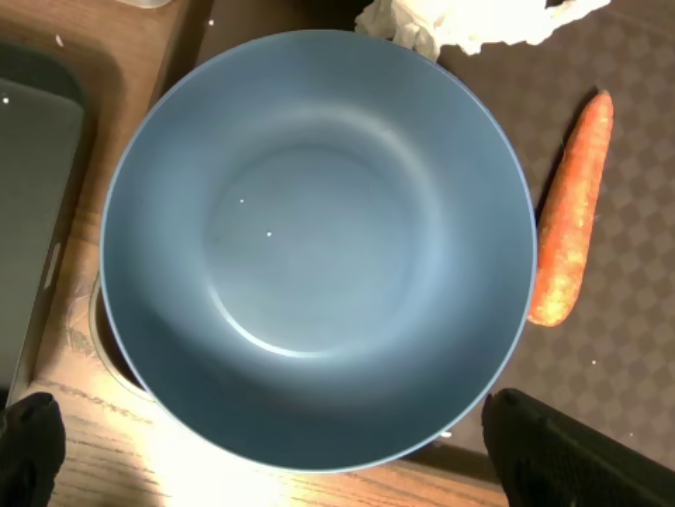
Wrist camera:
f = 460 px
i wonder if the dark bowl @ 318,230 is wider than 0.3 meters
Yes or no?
no
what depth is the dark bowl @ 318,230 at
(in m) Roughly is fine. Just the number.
0.25
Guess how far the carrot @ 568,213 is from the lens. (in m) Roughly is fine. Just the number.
0.24
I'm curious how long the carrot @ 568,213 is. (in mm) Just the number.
128
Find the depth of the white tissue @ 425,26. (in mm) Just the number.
234
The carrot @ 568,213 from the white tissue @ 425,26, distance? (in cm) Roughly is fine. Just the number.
13
